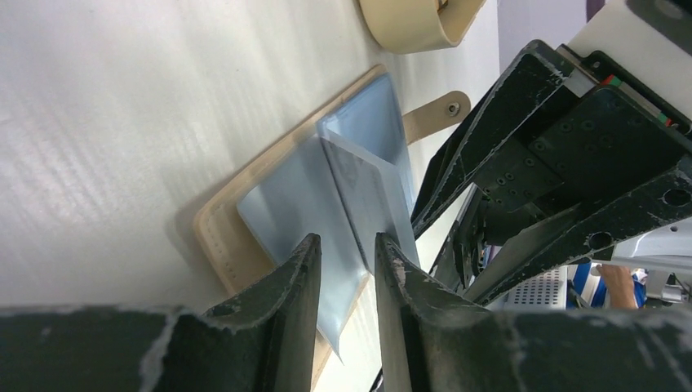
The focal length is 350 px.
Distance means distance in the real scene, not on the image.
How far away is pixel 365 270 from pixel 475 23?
0.355 metres

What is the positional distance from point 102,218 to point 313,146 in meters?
0.086

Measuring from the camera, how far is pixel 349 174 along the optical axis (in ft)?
0.496

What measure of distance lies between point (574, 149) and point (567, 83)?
1.22 inches

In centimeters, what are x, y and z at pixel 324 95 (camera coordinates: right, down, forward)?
(-1.3, -4.9, 17.0)

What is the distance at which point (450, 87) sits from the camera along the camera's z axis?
0.341 m

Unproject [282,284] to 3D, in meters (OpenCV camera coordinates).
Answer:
(-0.018, 0.022, 0.090)

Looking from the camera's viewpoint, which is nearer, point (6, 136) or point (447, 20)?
point (6, 136)

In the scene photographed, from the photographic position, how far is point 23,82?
0.077 meters

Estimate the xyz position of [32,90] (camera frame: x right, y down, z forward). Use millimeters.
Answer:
(-71, -24, 78)

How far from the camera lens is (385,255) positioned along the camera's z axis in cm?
11.4

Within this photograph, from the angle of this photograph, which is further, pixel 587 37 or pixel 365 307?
pixel 365 307

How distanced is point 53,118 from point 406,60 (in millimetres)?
216

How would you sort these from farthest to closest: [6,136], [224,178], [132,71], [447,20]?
[447,20], [224,178], [132,71], [6,136]

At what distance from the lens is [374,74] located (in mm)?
206

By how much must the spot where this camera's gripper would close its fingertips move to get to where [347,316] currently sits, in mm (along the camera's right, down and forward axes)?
(0, 47, 44)

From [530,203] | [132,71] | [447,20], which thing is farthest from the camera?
[447,20]

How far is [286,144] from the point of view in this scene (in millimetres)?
146

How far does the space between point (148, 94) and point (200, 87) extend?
0.017 m

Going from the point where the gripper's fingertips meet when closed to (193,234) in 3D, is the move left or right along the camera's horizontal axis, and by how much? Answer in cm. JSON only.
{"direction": "left", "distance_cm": 4.9}

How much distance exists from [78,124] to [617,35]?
18.6 centimetres

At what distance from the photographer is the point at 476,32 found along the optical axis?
0.424 metres

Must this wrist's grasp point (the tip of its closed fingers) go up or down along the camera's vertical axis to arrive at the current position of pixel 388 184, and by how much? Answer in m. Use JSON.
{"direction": "up", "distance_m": 0.023}

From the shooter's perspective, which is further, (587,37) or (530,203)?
(530,203)

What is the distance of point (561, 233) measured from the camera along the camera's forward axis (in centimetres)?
16.2

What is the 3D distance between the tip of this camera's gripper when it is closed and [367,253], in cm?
3.5

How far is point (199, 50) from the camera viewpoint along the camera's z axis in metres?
0.112
